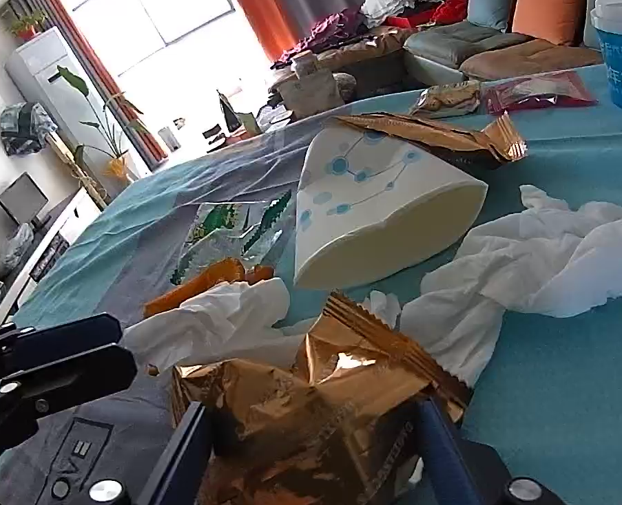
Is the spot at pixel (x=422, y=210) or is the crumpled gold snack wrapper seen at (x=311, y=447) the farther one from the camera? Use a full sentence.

Of the spot at pixel (x=422, y=210) and the crumpled gold snack wrapper seen at (x=311, y=447), the one sitting further away is the spot at pixel (x=422, y=210).

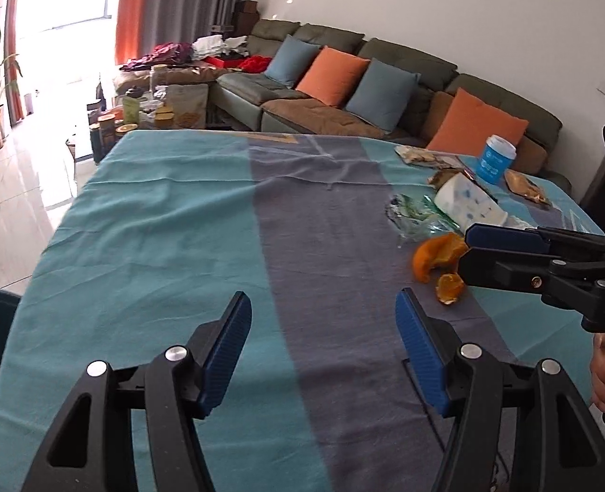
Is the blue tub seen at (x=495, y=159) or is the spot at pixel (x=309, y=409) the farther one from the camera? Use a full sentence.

Of the blue tub seen at (x=495, y=159) and the spot at pixel (x=309, y=409), the one sitting further away is the blue tub seen at (x=495, y=159).

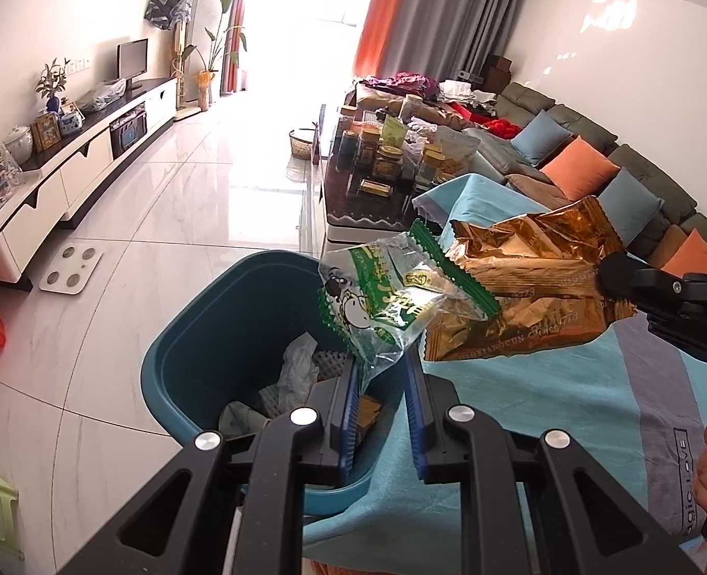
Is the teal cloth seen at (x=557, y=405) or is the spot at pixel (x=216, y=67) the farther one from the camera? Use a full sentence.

Of the teal cloth seen at (x=557, y=405) and the spot at pixel (x=216, y=67), the one sitting further away is the spot at pixel (x=216, y=67).

